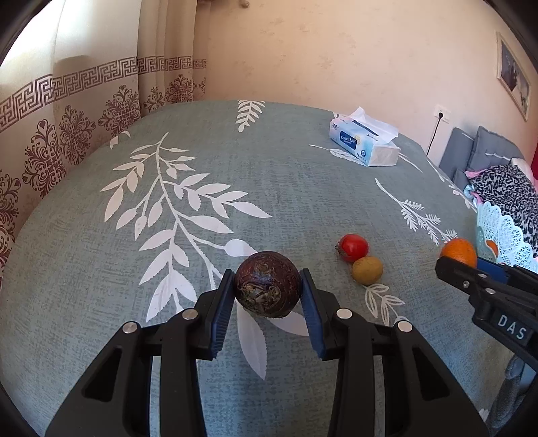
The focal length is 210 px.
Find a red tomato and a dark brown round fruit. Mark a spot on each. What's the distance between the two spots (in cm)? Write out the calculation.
Red tomato: at (352, 248), depth ≈ 16.4 cm
Dark brown round fruit: at (268, 284), depth ≈ 10.0 cm
Gap in the image plane ≈ 7.2 cm
Depth gap = 16.4 - 10.0 = 6.4 cm
Total distance = √(gap in the image plane² + depth gap²) = √(7.2² + 6.4²) = 9.6 cm
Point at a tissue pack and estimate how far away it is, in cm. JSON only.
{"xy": [350, 134], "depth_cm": 33.2}
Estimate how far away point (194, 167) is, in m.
0.25
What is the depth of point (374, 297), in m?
0.15
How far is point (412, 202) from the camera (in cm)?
26.1
